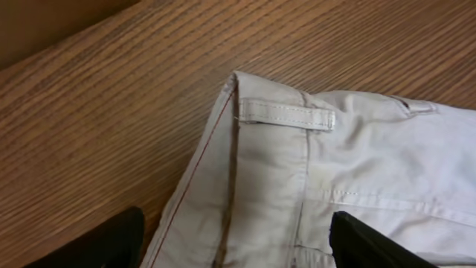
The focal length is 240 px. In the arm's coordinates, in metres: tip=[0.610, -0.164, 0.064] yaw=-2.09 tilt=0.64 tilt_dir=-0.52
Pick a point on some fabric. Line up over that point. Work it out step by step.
Fabric: at (305, 156)
Going straight down, the gripper lands at: (236, 207)
Error right in the image ≈ 0.039 m
Error up in the image ≈ 0.029 m
Image right, in the arm's axes = (cos(yaw), sin(yaw)) = (cos(-2.09), sin(-2.09)) = (-0.496, -0.868)
Image up, in the arm's axes = (-sin(yaw), cos(yaw)) = (0.868, -0.496)
Move = error right × image right + error up × image up = 0.039 × (-0.496, -0.868) + 0.029 × (0.868, -0.496) = (0.006, -0.048) m
Goal = tip + move = (0.610, -0.164) + (0.006, -0.048) = (0.616, -0.212) m
Distance to move = √(0.006² + (-0.048)²) = 0.048 m
Lined up before the move (within 0.02 m)? 0.048 ≥ 0.02, so no
